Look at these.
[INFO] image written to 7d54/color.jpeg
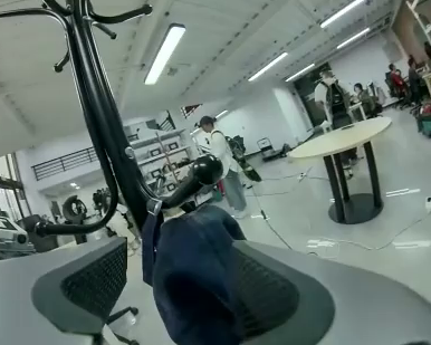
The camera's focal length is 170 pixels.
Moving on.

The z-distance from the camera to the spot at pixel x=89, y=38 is 0.16 m.
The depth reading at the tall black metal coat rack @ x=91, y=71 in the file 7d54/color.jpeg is 0.16 m.
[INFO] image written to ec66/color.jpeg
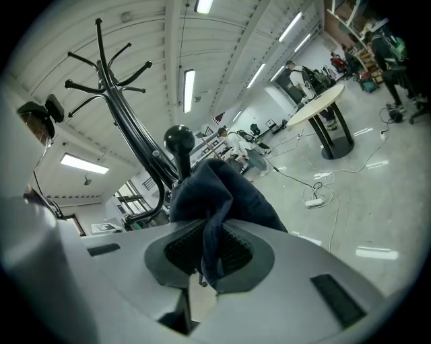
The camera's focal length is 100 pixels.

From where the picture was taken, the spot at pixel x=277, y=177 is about 1.81 m away.
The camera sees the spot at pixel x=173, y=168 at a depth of 0.17 m.
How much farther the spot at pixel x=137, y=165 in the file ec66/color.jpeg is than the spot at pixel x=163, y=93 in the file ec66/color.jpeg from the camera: 1.38 m.
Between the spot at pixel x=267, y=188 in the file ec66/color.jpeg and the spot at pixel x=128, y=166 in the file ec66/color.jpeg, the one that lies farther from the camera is the spot at pixel x=128, y=166 in the file ec66/color.jpeg.
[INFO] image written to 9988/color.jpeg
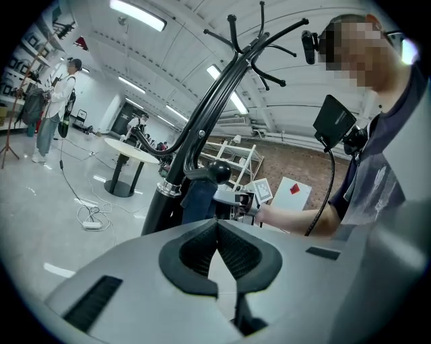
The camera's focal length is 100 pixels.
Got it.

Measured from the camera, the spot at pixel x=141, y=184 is 2.06 m away.
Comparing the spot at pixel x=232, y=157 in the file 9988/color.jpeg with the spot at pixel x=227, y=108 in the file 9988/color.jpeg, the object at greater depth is the spot at pixel x=232, y=157 in the file 9988/color.jpeg.
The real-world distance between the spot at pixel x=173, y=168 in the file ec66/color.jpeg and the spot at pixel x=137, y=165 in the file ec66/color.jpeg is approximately 4.03 m.
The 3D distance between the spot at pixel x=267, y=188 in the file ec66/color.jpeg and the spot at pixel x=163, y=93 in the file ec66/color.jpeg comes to 2.94 m.
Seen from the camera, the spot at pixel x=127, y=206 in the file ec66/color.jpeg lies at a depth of 4.29 m.
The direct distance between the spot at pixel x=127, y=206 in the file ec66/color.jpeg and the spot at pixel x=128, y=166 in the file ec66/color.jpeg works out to 3.40 m.
